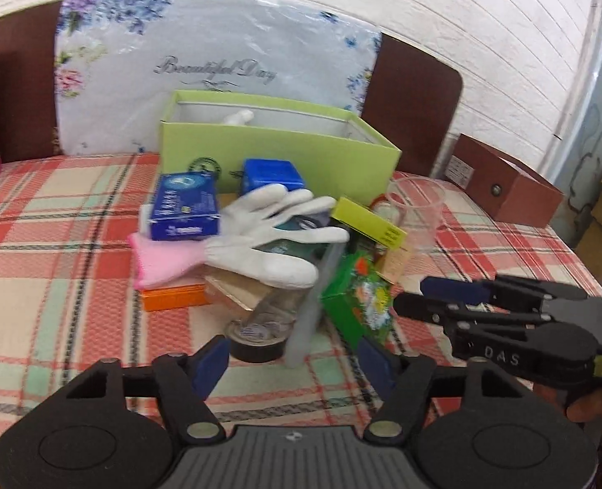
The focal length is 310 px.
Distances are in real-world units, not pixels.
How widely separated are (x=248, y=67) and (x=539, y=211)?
0.671 metres

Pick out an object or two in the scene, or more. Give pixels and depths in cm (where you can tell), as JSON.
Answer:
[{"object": "yellow-green carton", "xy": [370, 223], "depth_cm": 26.5}, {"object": "blue carton", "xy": [183, 209], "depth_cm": 23.1}, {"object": "clear cup", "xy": [416, 209]}, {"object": "floral bag", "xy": [215, 72], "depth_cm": 38.1}, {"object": "brown box", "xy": [505, 188], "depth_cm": 48.7}, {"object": "green flowery box", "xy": [360, 300]}]

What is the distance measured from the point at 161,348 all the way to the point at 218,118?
1.147 ft

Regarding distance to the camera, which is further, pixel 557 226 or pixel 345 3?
pixel 557 226

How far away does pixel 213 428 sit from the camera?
0.057 metres

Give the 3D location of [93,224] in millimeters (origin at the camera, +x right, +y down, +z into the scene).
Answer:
(-207, -24, 259)

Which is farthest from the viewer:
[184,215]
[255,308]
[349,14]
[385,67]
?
[385,67]

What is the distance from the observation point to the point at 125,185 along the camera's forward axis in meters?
0.321

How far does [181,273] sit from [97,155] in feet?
1.066

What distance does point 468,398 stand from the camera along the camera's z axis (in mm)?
65

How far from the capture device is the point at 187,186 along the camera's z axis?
0.271 meters

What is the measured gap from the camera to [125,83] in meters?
0.342

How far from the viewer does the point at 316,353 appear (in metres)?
0.216

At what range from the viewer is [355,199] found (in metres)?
0.398

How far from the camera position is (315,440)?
5.4 centimetres

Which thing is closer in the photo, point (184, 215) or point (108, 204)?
point (184, 215)

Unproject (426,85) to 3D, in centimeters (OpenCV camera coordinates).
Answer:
(23.1, -29.7, 48.2)

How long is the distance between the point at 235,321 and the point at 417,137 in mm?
513
